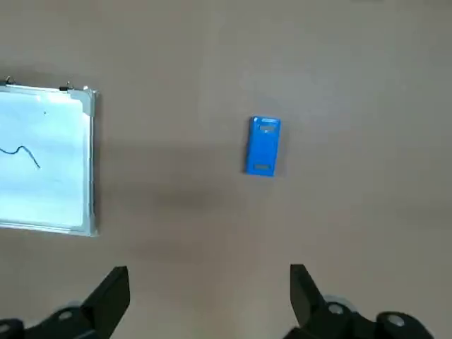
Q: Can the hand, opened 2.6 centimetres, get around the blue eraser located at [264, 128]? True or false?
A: false
